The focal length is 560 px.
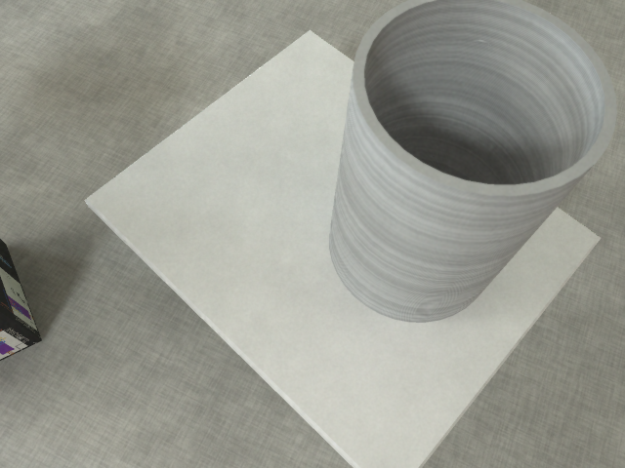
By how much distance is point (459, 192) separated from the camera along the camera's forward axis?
132 mm

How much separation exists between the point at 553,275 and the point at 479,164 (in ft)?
0.186

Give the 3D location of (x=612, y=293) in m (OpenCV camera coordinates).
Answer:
(0.174, 0.035, 0.324)

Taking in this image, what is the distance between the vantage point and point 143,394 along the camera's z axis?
29.0 cm

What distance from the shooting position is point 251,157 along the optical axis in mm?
249

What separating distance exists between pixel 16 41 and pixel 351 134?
34.2cm

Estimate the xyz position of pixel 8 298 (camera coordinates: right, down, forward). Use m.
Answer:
(-0.151, 0.032, 0.277)

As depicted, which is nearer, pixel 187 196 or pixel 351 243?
pixel 351 243

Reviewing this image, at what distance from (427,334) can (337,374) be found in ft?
0.126

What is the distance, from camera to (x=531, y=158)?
188mm

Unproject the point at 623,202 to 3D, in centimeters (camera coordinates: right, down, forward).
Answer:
(19.6, -2.0, 35.3)

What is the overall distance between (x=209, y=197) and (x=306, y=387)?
0.090 meters

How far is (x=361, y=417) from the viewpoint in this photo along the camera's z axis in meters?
0.201

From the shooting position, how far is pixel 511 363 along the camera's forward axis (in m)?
0.304

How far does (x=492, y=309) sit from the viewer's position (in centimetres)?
22.2

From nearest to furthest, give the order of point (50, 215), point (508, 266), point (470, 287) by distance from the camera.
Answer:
point (470, 287), point (508, 266), point (50, 215)

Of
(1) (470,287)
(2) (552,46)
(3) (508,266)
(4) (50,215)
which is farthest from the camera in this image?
(4) (50,215)

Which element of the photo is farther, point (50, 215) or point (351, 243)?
point (50, 215)

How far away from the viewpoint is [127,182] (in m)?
0.241

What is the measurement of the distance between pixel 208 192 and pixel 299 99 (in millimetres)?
64

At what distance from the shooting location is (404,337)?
21.5 centimetres

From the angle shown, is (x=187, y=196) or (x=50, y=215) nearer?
(x=187, y=196)

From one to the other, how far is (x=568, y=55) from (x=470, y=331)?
10.7 centimetres
